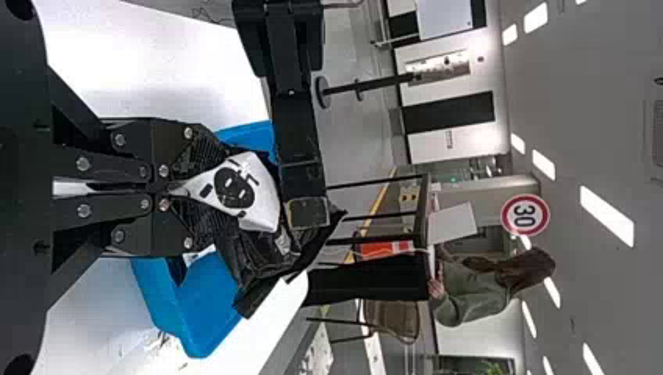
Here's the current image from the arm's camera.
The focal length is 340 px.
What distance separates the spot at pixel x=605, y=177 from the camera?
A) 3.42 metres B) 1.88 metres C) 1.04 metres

A)

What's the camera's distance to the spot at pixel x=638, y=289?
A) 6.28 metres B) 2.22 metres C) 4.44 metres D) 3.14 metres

D)

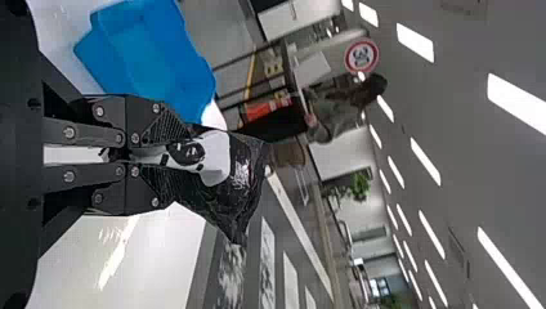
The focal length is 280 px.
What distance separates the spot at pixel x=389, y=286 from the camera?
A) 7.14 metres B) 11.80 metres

A)

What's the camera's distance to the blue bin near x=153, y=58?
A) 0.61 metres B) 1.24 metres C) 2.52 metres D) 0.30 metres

A)

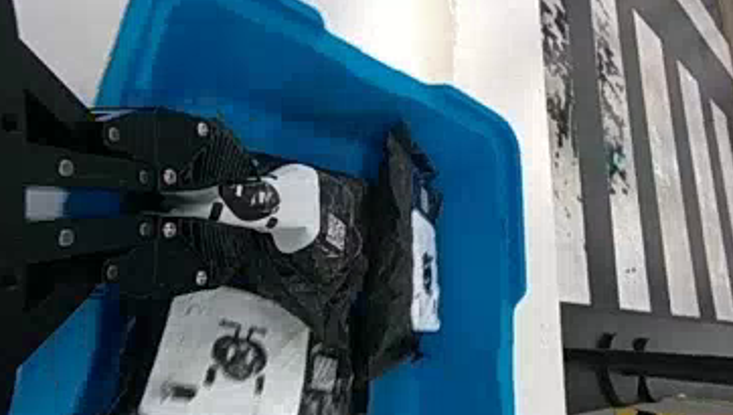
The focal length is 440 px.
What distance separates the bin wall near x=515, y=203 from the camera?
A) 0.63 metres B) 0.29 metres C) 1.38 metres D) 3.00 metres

B)

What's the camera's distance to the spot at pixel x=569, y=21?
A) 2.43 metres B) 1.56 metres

A)

